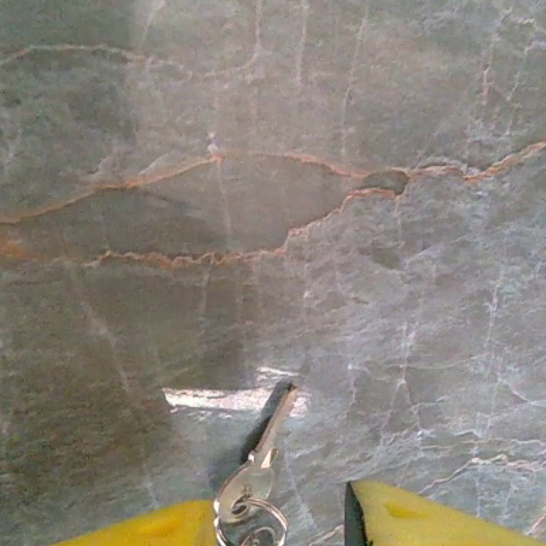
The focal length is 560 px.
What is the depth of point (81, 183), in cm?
8.0
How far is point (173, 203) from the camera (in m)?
0.09
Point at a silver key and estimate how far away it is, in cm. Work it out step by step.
Pixel: (253, 481)
Edges: (228, 522), (298, 390)
Apparent size = sqrt((298 - 228)^2 + (522 - 390)^2) = 149 px
Real size: about 3.1 cm
Depth = focal length * real size / apparent size = 560 * 3.1 / 149 = 11.7 cm
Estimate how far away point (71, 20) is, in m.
0.07
